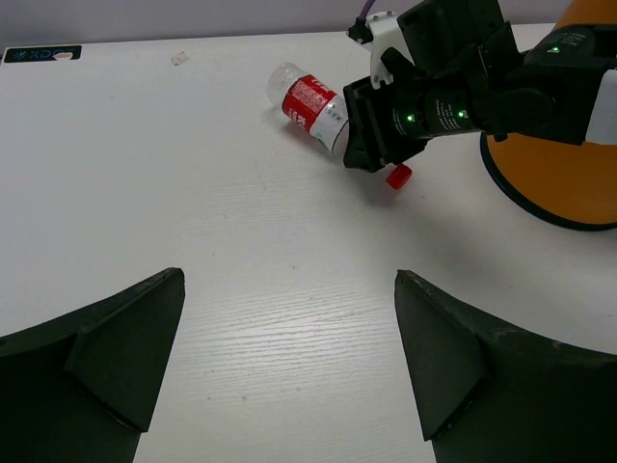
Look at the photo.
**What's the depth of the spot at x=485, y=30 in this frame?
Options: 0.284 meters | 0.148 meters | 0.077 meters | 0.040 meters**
0.284 meters

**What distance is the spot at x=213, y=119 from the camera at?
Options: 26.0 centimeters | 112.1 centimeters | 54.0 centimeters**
54.0 centimeters

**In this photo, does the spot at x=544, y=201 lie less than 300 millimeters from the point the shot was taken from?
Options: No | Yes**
No

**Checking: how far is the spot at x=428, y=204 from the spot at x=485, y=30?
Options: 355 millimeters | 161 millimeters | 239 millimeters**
239 millimeters

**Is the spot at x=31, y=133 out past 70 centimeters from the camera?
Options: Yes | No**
No

